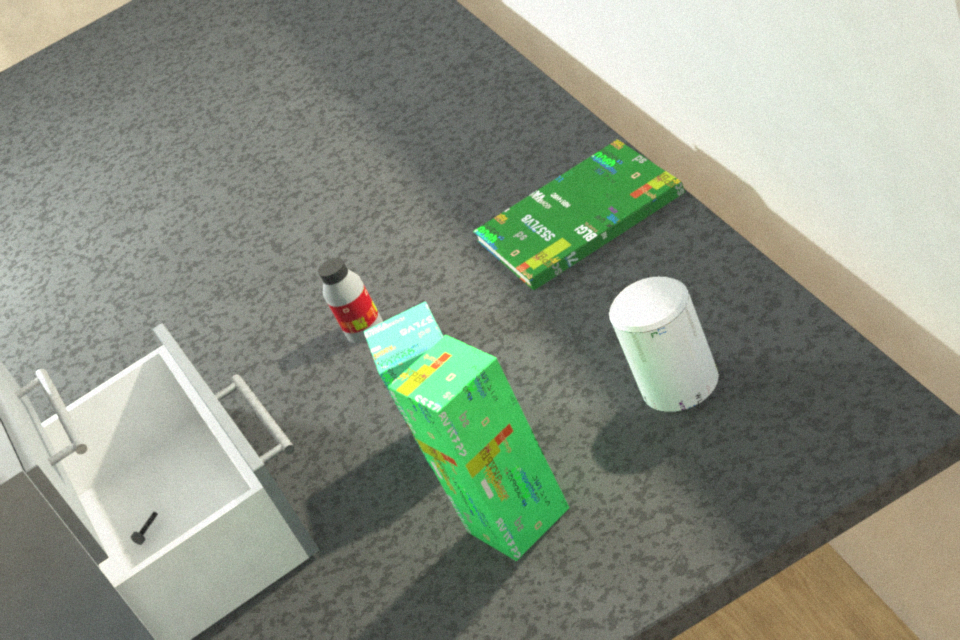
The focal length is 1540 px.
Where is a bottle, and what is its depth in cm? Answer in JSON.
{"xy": [348, 300], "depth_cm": 166.5}
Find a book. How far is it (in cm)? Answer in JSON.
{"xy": [578, 213], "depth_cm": 170.7}
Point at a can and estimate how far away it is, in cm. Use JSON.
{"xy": [664, 344], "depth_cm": 137.7}
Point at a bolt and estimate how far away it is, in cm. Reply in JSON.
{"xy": [139, 535], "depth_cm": 155.5}
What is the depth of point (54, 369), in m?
1.894
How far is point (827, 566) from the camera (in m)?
2.185
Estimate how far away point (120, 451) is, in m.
1.664
